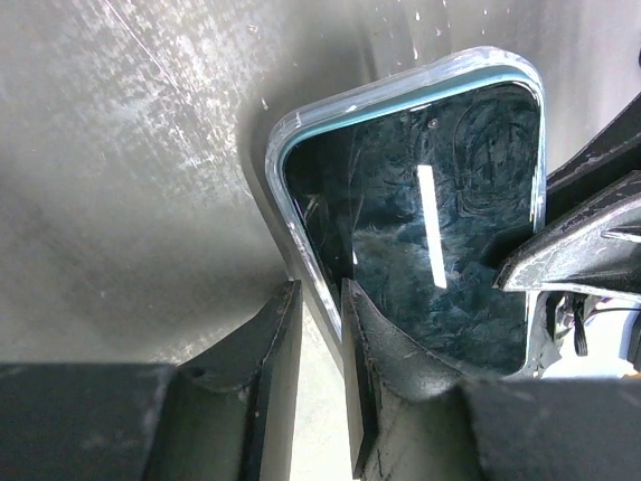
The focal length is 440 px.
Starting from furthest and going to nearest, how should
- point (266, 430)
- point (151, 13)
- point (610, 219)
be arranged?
point (610, 219) > point (151, 13) > point (266, 430)

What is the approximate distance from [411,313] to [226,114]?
3.87 inches

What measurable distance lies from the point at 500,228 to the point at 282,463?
99 mm

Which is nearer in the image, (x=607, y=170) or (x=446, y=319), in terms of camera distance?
(x=607, y=170)

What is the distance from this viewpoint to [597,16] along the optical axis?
0.233 m

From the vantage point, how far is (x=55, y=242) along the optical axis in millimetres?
95

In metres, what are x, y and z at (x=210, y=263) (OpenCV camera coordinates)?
(-0.031, 0.007, 0.125)

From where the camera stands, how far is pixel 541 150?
0.420 ft

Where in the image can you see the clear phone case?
[279,157]

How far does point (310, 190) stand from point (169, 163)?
41mm

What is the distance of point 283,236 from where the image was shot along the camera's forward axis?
0.458ft

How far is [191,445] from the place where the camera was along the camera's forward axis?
4.0cm

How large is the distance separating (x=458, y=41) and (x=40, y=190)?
14.7 centimetres

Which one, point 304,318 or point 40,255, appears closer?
point 40,255

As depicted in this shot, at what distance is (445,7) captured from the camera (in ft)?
0.494

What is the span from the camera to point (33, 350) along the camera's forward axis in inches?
3.94

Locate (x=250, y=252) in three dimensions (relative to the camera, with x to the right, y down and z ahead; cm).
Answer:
(-2.1, 0.4, 13.3)

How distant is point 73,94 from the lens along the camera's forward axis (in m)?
0.087
